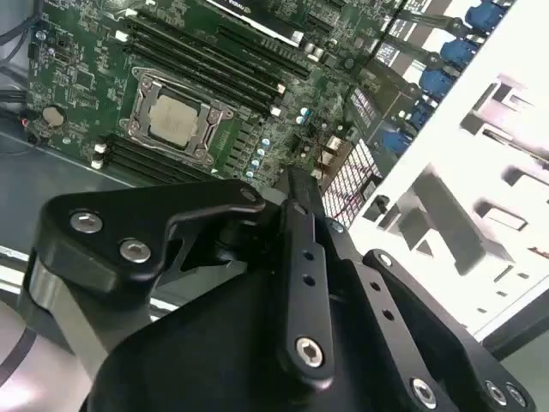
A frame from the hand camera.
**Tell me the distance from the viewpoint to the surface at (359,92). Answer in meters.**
0.294 m.

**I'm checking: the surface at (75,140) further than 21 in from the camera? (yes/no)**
No.

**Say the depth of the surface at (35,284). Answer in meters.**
0.078 m.

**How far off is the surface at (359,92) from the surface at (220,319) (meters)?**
0.267 m.

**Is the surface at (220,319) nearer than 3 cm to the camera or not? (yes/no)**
No.

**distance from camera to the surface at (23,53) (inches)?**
12.6 in.

